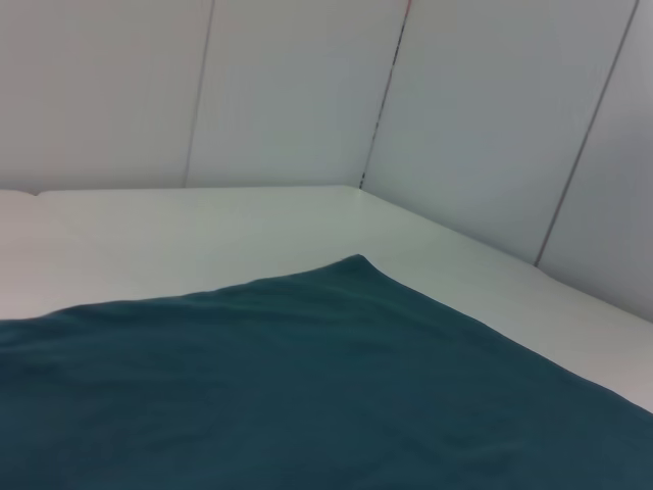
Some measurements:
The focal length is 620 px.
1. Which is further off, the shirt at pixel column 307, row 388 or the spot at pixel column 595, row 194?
The spot at pixel column 595, row 194.
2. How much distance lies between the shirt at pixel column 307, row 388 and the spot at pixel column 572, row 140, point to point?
638 millimetres.
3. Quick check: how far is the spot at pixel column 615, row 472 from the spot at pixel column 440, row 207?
669 millimetres.
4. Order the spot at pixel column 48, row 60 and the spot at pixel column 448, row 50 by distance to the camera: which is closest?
The spot at pixel column 48, row 60.
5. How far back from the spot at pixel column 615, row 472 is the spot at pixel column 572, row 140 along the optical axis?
451 millimetres.
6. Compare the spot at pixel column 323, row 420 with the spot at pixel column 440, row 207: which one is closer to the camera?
The spot at pixel column 323, row 420.
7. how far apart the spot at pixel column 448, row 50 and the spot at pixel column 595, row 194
349 millimetres.
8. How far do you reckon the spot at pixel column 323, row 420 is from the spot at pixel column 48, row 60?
561 millimetres.
